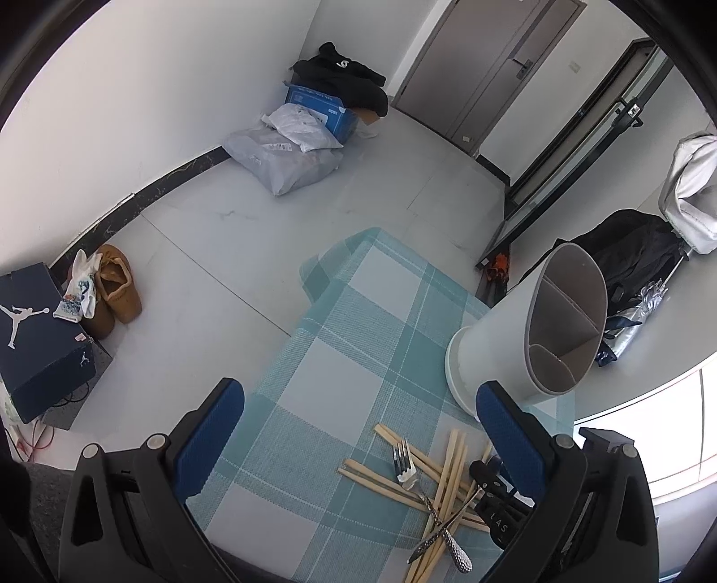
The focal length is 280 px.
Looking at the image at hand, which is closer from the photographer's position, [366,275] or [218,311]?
[366,275]

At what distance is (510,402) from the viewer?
0.085 m

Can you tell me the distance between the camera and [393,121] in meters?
1.749

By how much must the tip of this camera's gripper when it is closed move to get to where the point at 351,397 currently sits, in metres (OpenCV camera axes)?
(-0.005, 0.044, 0.100)

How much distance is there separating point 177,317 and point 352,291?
540 millimetres

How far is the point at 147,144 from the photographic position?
0.528m

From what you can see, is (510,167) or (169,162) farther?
(510,167)

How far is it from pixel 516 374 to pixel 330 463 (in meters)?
0.167

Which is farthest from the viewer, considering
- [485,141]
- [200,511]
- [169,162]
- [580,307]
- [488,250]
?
[485,141]

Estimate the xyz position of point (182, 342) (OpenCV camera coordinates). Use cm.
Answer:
(-42.2, 8.7, 56.7)

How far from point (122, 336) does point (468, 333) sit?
73.9 centimetres

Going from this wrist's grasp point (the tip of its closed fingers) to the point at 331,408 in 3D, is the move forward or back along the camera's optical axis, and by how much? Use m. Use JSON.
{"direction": "forward", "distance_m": 0.089}

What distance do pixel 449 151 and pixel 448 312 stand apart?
2.040 m

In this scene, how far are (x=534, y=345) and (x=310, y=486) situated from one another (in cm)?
21.0

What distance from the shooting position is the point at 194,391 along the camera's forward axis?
0.529 meters

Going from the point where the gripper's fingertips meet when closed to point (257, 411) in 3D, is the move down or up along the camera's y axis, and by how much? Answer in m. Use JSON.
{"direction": "down", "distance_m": 0.047}

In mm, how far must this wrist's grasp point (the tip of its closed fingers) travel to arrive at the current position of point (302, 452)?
108

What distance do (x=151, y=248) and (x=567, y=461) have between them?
906 mm

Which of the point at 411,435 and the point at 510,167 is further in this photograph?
the point at 510,167

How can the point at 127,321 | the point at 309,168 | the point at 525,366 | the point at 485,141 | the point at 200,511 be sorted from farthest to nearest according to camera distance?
the point at 485,141 → the point at 309,168 → the point at 127,321 → the point at 525,366 → the point at 200,511

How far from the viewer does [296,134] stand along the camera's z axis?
898mm

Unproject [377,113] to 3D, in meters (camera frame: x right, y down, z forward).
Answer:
(0.098, -0.973, 1.147)

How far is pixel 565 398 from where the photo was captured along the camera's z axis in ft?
1.132

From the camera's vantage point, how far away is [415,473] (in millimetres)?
214

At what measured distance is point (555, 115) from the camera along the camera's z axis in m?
1.347

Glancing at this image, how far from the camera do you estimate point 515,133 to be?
1.660 metres

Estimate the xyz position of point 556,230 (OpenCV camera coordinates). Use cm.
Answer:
(79.2, -30.2, 86.1)
